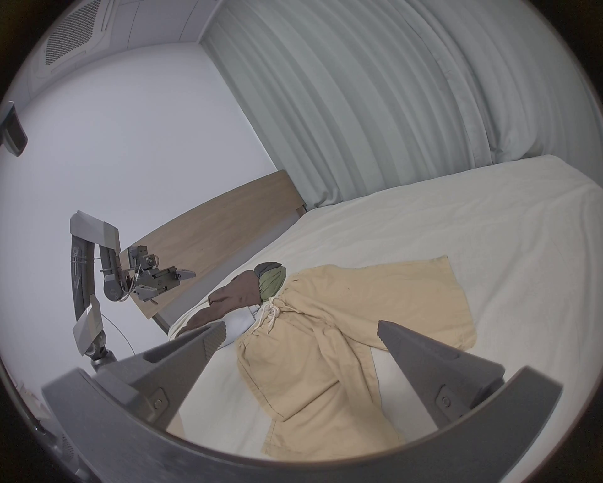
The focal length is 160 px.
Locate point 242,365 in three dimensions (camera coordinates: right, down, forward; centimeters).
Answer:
(-13.4, 27.9, 30.6)

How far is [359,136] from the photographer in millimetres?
945

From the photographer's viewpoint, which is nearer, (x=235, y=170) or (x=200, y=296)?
(x=200, y=296)

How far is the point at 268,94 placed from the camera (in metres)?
1.045

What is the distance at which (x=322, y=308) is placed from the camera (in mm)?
327

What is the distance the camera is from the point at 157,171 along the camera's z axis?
80.0cm

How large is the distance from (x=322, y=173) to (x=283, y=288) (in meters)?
1.090

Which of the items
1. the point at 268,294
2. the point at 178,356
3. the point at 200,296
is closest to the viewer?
the point at 178,356

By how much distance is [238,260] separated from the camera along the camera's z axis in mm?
1080

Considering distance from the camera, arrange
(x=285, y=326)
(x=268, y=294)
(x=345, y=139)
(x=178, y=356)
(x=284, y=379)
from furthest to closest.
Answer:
(x=345, y=139) → (x=268, y=294) → (x=285, y=326) → (x=284, y=379) → (x=178, y=356)

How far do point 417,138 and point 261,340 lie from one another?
1.228m

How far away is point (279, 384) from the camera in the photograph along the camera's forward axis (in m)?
0.240

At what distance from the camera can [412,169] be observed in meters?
0.869

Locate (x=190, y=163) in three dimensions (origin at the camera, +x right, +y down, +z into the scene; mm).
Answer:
(-796, -574, 959)

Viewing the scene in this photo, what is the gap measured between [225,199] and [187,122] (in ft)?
2.426

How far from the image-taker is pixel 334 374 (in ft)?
0.706

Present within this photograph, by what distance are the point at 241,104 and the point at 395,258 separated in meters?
1.763

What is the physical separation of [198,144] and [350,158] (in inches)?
45.17

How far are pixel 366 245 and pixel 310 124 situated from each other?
3.458 ft

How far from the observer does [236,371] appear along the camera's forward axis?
1.009 feet

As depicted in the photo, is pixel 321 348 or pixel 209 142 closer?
pixel 321 348

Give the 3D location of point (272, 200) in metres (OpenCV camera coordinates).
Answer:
(-0.233, -0.354, 1.323)

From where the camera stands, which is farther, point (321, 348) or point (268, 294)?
point (268, 294)
